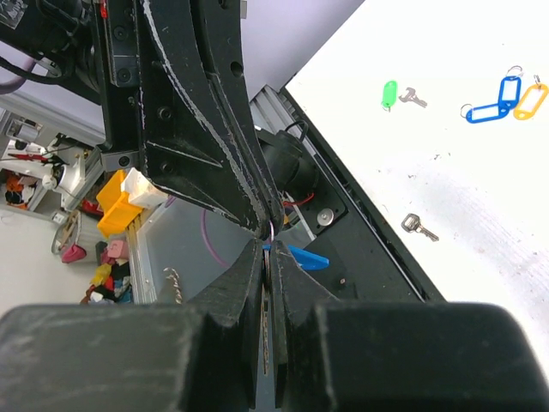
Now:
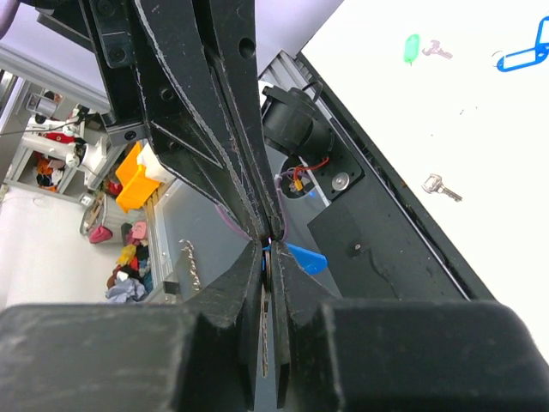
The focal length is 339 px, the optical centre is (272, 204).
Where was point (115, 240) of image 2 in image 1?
[89, 259]
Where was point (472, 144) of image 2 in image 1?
[446, 187]
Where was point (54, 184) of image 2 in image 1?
[24, 202]
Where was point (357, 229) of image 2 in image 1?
[341, 263]
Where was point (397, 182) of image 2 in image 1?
[378, 219]
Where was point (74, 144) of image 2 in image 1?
[51, 165]
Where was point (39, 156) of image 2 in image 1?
[8, 173]
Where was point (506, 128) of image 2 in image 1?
[475, 174]
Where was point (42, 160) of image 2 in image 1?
[12, 176]
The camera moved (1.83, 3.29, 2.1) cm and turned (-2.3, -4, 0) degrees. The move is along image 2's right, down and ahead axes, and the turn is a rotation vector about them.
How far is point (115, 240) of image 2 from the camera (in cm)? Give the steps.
Same point in image 1: (89, 259)
Lens distortion: small
With the camera's turn undone = (89, 259) rotated by (2.3, 4, 0) degrees = (119, 243)
Disparity in x = 119 − 115 = 4 px, too small to triangulate
Depth ≈ 271.0 cm
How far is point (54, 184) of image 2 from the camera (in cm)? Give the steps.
Same point in image 1: (24, 202)
Lens distortion: small
With the camera's turn undone = (24, 202) rotated by (2.3, 4, 0) degrees = (58, 189)
Disparity in y = 189 − 184 = 5 px, too small to triangulate
Depth ≈ 268.3 cm
